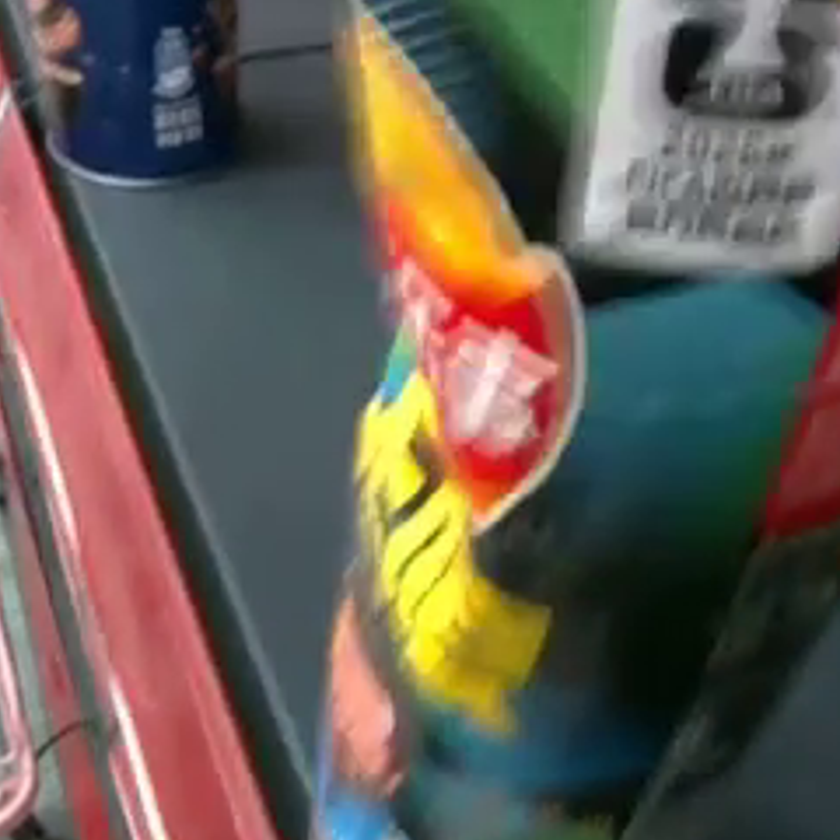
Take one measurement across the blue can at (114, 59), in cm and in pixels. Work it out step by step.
Actual size ≈ 6.2 cm
Edge pixels: (40, 59), (236, 59)
Size in pixels = 236 − 40 = 196 px
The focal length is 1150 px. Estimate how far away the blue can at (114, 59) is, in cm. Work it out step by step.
Distance from the camera = focal length × actual size / size in pixels = 1150 × 6.2 / 196 = 36.4 cm
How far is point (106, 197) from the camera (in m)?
0.378
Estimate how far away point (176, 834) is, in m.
0.250
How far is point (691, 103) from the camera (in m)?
0.073
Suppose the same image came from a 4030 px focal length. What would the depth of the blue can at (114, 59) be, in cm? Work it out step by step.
Distance from the camera = focal length × actual size / size in pixels = 4030 × 6.2 / 196 = 127.5 cm
